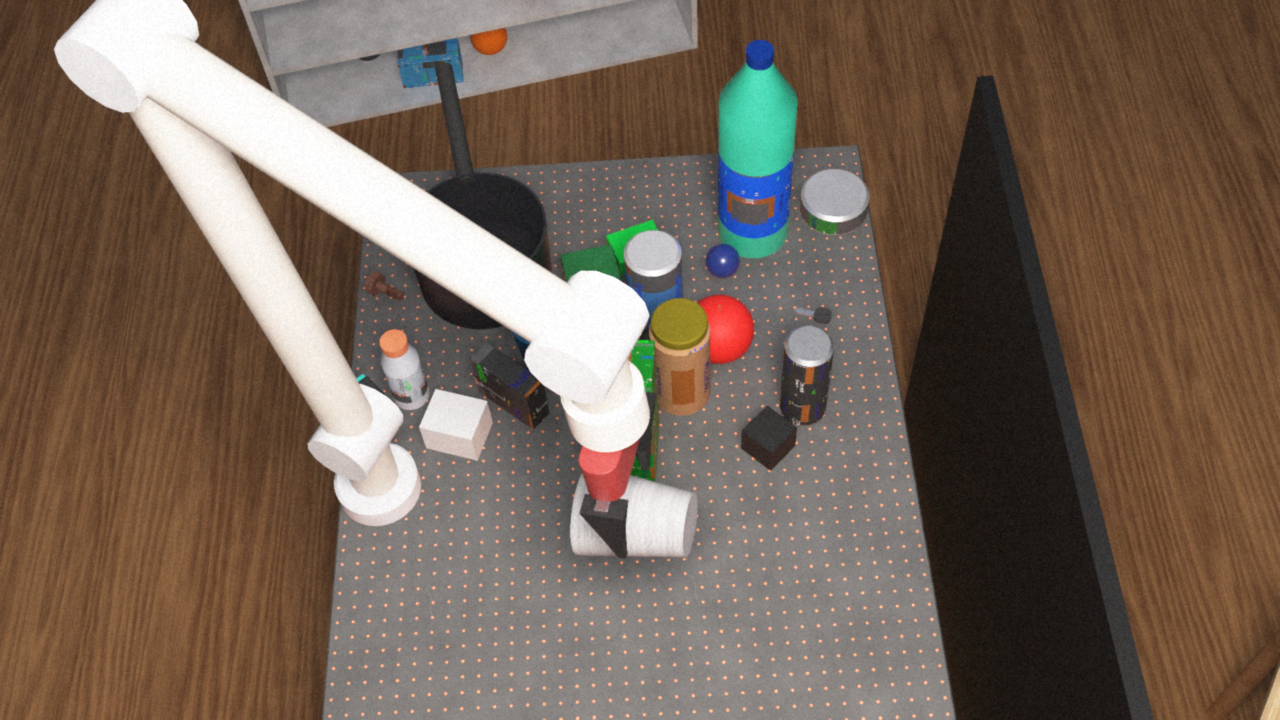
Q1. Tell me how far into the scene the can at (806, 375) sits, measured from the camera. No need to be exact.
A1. Somewhere near 1.5 m.

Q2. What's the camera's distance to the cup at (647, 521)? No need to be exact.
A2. I'd estimate 1.3 m.

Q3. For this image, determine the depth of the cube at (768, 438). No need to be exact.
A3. Looks like 1.5 m.

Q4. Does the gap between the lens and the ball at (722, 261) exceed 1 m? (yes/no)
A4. yes

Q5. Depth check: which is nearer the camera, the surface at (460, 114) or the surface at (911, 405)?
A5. I'd say the surface at (460, 114).

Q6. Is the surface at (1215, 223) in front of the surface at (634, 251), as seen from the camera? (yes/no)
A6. no

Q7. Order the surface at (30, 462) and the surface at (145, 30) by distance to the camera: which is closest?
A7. The closer one is the surface at (145, 30).

